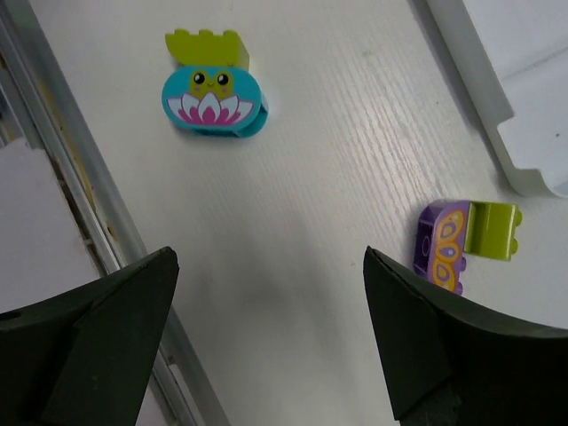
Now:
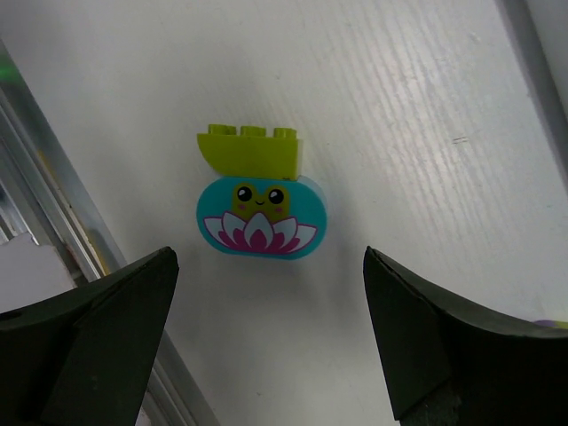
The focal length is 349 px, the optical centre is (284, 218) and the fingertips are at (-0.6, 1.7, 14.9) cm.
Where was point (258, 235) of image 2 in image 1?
[209, 111]
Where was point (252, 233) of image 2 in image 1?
[204, 110]
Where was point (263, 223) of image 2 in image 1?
[212, 100]
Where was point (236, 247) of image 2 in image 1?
[191, 121]
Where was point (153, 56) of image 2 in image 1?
out of view
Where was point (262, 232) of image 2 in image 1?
[212, 109]
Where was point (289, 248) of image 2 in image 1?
[232, 120]
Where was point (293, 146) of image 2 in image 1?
[235, 40]
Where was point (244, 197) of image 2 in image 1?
[199, 81]
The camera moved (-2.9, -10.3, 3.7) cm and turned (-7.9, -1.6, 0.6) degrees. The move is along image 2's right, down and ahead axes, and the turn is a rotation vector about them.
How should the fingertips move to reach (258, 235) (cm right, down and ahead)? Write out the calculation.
In image 1: (209, 111)
Lens distortion: small
With the camera's turn undone = (209, 111) rotated by (7.9, 1.6, -0.6) degrees = (214, 57)
Shift in y = 57 − 235 = -178 px
Pixels from centre = 57 − 218 = -161 px
Depth = (focal length × move down − pixels from centre × move ahead) ÷ shift = (349 × (-10.3) − (-161) × 3.7) ÷ (-178) = (-3594.7 − (-595.7)) ÷ (-178) = -2999 ÷ (-178) = 16.8 cm
Right of the camera = (x − centre x) × depth ÷ focal length = (258 − 284) × 16.8 ÷ 349 = -1.3 cm
Down from the camera = (y − centre y) × depth ÷ focal length = (235 − 218) × 16.8 ÷ 349 = 0.8 cm
Offset = (right, down, depth) − fingertips = (-1.3, 0.8, 16.8) − (-0.6, 1.7, 14.9) = (-0.7, -0.9, 1.9) cm
Between the fingers? no
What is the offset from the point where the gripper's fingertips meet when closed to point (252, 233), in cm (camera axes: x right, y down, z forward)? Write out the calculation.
In image 1: (204, 110)
Lens distortion: small
With the camera's turn undone = (204, 110) rotated by (7.9, 1.6, -0.6) degrees = (209, 56)
Shift in y = 56 − 233 = -177 px
Pixels from centre = 56 − 218 = -162 px
Depth = (focal length × move down − pixels from centre × move ahead) ÷ shift = (349 × (-10.3) − (-162) × 3.7) ÷ (-177) = (-3594.7 − (-599.4)) ÷ (-177) = -2995.3 ÷ (-177) = 16.9 cm
Right of the camera = (x − centre x) × depth ÷ focal length = (252 − 284) × 16.9 ÷ 349 = -1.5 cm
Down from the camera = (y − centre y) × depth ÷ focal length = (233 − 218) × 16.9 ÷ 349 = 0.7 cm
Offset = (right, down, depth) − fingertips = (-1.5, 0.7, 16.9) − (-0.6, 1.7, 14.9) = (-0.9, -1.0, 2.0) cm
Between the fingers? no
